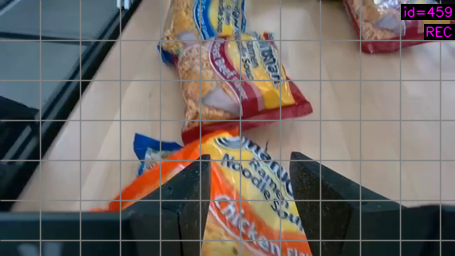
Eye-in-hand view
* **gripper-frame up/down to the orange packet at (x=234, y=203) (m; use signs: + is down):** 0.025
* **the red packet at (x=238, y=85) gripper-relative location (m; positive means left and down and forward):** (0.002, -0.021, 0.092)
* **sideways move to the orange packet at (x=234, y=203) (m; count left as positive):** 0.007
